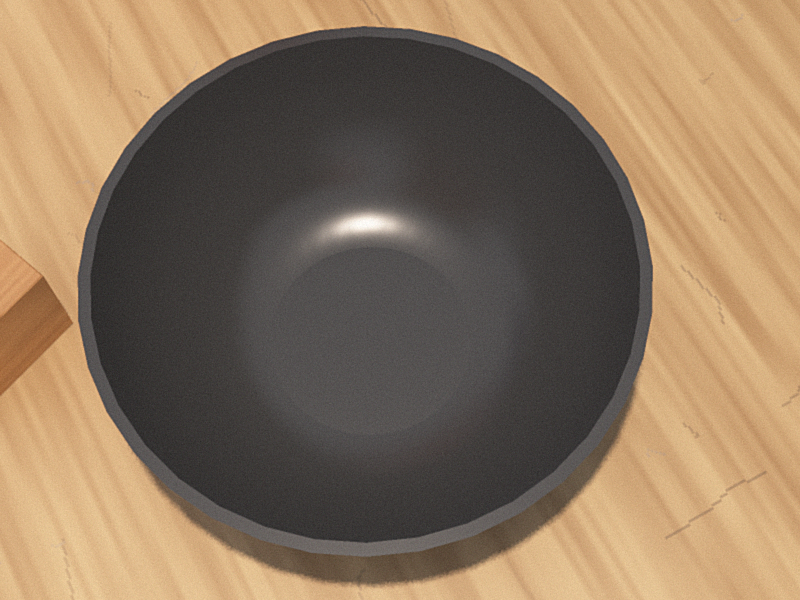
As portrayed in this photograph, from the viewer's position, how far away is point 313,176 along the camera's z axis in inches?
14.58

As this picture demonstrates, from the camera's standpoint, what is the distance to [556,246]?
354mm

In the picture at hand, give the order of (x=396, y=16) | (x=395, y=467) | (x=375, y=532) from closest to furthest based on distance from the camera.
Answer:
1. (x=375, y=532)
2. (x=395, y=467)
3. (x=396, y=16)

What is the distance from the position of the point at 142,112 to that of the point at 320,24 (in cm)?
5.8

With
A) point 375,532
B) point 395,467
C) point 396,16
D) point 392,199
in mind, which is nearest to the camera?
point 375,532

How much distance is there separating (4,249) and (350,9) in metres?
0.129

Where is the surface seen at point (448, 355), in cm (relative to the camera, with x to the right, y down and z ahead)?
(1.3, 1.5, 36.0)

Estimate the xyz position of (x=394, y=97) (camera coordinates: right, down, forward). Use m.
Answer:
(-0.001, -0.053, 0.360)

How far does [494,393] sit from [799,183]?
0.108 m

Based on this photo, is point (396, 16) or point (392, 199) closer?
point (392, 199)

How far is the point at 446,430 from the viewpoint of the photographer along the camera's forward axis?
35.2cm

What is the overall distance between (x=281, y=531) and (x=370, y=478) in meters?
0.051

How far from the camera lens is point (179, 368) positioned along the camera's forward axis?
34.6 centimetres

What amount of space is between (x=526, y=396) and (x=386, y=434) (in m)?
0.037

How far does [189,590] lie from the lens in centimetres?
34.2

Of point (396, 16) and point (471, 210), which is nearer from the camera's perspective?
point (471, 210)

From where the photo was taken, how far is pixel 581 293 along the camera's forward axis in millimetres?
346

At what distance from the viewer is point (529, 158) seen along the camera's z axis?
354 mm

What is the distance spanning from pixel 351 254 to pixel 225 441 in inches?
2.53

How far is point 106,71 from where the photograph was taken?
39.9 centimetres

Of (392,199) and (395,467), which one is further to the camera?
(392,199)

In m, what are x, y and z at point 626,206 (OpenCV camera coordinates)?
(0.054, -0.022, 0.326)

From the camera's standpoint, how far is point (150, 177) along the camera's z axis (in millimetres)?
342
